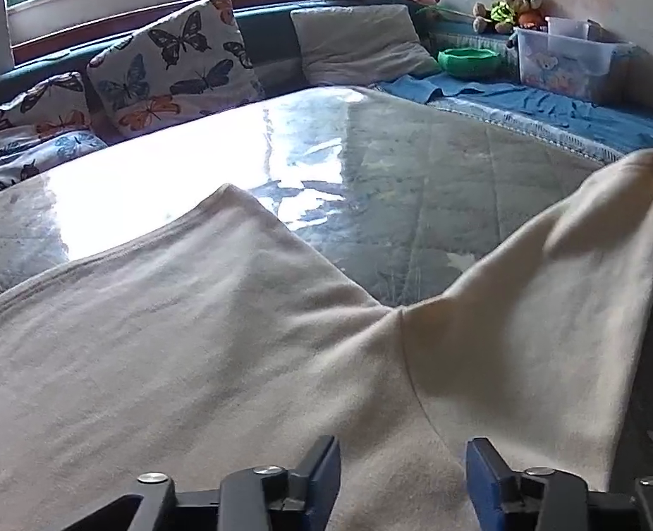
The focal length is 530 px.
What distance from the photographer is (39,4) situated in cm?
208.8

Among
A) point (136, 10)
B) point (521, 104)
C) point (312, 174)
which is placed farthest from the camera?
point (136, 10)

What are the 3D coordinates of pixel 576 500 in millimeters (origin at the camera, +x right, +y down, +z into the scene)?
(45, 43, 82)

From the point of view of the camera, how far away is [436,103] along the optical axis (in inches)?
70.63

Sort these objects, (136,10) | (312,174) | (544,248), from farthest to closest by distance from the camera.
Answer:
(136,10) > (312,174) > (544,248)

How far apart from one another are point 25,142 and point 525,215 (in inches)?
68.39

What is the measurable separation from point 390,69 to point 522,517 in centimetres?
223.0

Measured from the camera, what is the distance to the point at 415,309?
0.22 meters

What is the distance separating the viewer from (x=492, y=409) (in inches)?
7.41

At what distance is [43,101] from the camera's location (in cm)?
162.8

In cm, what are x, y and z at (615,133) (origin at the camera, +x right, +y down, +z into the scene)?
(88.8, -44.1, 144.9)

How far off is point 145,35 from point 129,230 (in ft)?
5.61

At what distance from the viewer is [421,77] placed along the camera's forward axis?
6.910 ft

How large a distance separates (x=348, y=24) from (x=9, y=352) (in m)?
2.21

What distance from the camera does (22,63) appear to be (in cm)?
189.1

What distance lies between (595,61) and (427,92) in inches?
25.59

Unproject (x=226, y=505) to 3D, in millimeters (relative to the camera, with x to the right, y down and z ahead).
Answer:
(-20, 43, 89)

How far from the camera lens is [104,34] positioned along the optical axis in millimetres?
2092

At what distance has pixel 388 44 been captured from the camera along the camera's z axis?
7.264 feet

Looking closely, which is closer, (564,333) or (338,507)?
(338,507)

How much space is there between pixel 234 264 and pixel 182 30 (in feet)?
6.06

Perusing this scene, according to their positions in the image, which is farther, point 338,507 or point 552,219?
point 552,219

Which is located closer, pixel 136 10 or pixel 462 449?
pixel 462 449
